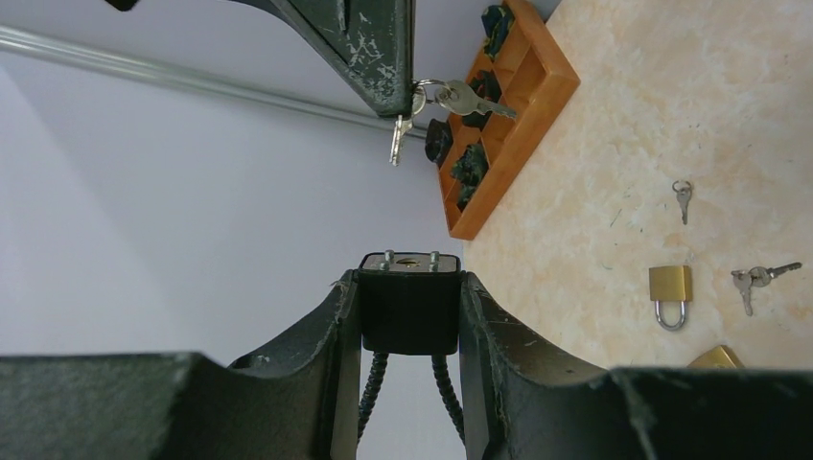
What is the longest dimension of the brass padlock at (670, 278)? Answer in mm. Number only.
59
Tell me how far into the scene the brass padlock at (670, 278) sits, measured from the camera. Answer in mm. Number only.
367
How far is the small silvery key at (682, 186) from me, looking through this camera? Answer in mm. Number only.
383
